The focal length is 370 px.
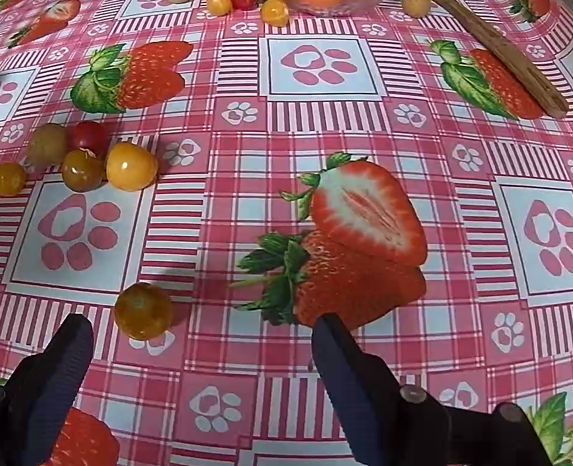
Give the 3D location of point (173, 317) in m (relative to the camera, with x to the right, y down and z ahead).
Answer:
(-0.045, 0.035, 0.145)

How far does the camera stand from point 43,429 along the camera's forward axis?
0.204 ft

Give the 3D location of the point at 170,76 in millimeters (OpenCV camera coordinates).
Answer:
(-71, -102, 218)

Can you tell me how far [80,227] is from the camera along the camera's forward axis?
0.16 meters

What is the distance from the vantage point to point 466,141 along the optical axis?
0.20 metres

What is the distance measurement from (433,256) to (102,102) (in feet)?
0.69

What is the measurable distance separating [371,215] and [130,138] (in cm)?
13.6

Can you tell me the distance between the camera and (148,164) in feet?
0.53

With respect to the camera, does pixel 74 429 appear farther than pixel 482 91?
No

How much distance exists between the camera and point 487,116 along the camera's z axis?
0.21m

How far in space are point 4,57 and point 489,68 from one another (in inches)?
16.59

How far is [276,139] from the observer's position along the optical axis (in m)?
0.19

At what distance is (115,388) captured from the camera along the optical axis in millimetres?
129

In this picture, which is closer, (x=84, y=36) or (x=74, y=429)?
(x=74, y=429)

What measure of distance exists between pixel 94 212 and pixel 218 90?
0.338 feet

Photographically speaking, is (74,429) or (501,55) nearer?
(74,429)

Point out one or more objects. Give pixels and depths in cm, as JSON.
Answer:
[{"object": "strawberry-print tablecloth", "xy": [332, 186], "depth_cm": 17.7}, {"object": "lone yellow-orange tomato", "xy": [142, 310], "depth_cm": 12.5}]

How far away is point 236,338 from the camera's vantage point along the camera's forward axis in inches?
5.60
